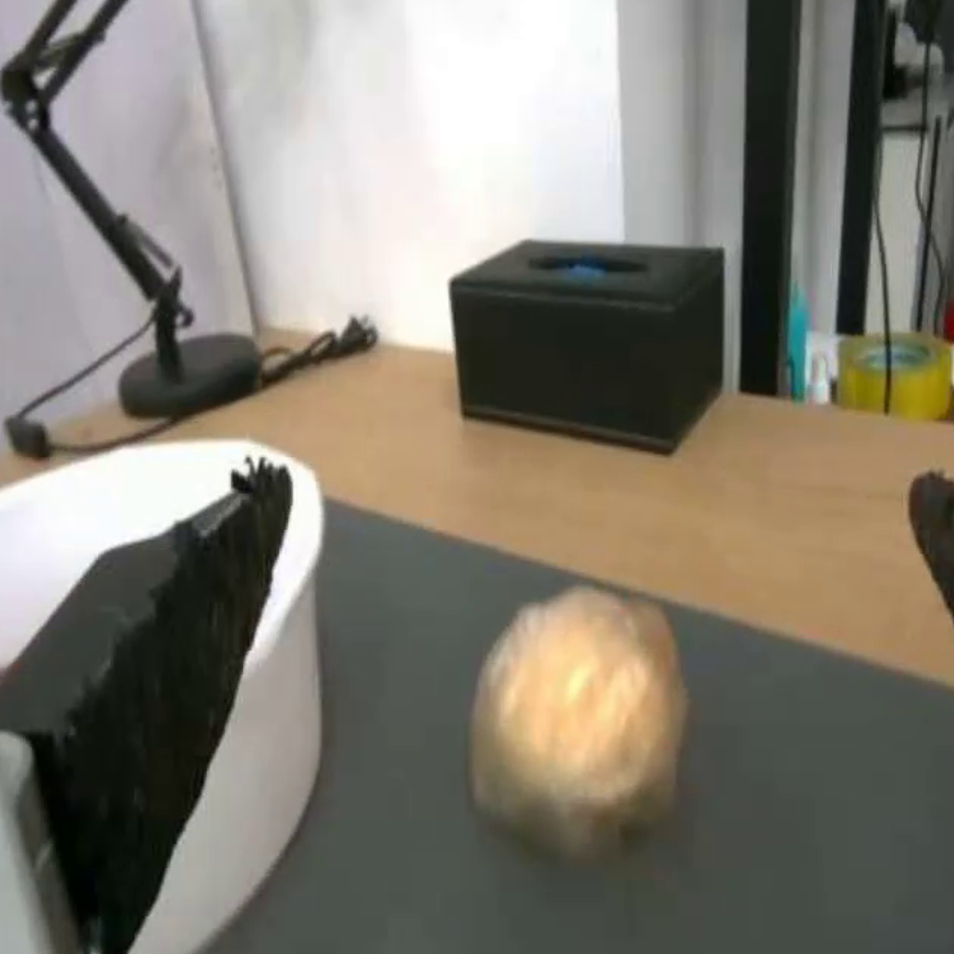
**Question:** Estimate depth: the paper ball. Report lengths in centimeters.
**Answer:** 28.2 cm.

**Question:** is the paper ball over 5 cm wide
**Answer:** Yes.

